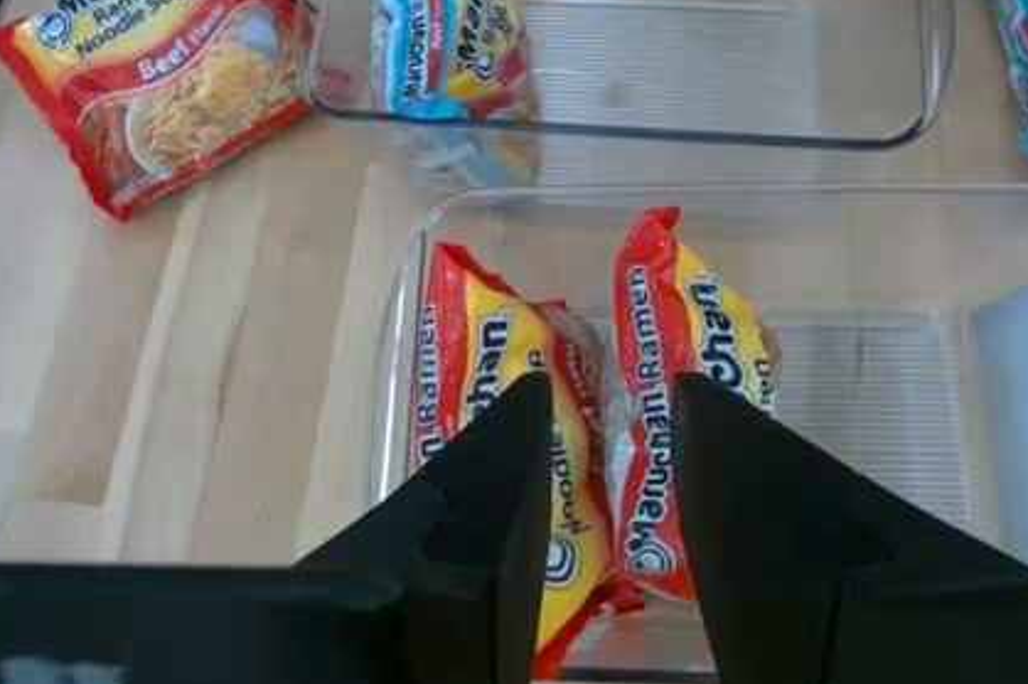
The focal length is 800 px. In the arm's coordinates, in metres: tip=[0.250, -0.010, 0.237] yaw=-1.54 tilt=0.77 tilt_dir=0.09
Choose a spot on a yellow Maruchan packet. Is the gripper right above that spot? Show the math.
Yellow Maruchan packet: pixel (490, 340)
Spot straight below the gripper: (594, 530)
Offset right in the picture: about -0.034 m
Offset up in the picture: about 0.060 m
Picture right, in the arm's axes = (cos(yaw), sin(yaw)) = (cos(-1.54), sin(-1.54)) = (0.031, -1.000)
Picture up, in the arm's axes = (-sin(yaw), cos(yaw)) = (1.000, 0.031)
Move = offset right * picture right + offset up * picture up = -0.034 * (0.031, -1.000) + 0.060 * (1.000, 0.031) = (0.059, 0.036) m
New position = tip + move = (0.250, -0.010) + (0.059, 0.036) = (0.309, 0.026) m
Length of the move = sqrt(0.059^2 + 0.036^2) = 0.069 m
Lined up (within 0.02 m)? 0.069 >= 0.02, so no
